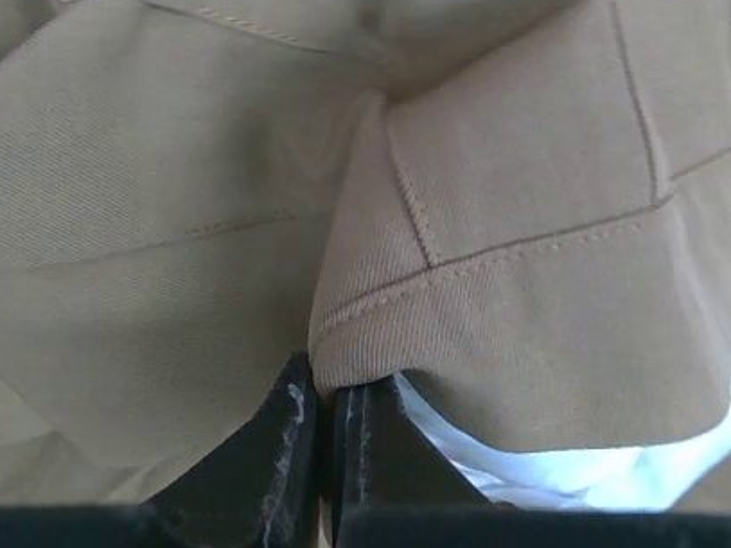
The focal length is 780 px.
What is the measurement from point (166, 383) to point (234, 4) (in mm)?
83

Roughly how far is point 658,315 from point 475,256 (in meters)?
0.035

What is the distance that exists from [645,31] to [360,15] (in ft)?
0.215

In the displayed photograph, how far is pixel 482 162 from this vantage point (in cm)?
13.3

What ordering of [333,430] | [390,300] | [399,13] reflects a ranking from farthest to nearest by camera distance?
[399,13], [390,300], [333,430]

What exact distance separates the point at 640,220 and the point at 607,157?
0.040 ft

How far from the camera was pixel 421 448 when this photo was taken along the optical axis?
9.5cm

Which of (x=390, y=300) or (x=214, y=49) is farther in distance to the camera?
(x=214, y=49)

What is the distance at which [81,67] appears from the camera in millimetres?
149

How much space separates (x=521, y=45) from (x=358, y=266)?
0.164 feet

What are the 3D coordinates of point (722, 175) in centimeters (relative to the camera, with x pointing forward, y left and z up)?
(18.5, -8.6, 2.4)

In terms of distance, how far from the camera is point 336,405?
116 mm

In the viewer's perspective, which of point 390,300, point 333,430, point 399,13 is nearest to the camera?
point 333,430

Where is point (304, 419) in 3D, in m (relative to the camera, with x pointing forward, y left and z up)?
(0.108, 0.008, -0.020)

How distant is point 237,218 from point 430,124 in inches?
2.05

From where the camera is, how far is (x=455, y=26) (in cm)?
15.2

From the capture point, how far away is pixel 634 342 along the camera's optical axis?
0.447 feet

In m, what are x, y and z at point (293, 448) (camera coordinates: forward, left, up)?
(0.097, 0.009, -0.022)

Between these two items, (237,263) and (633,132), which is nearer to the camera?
(633,132)

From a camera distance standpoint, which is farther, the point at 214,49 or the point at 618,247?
the point at 214,49

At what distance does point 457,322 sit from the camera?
12.9 centimetres

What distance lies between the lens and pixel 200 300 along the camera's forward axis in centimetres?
17.0

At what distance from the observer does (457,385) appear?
0.430 feet
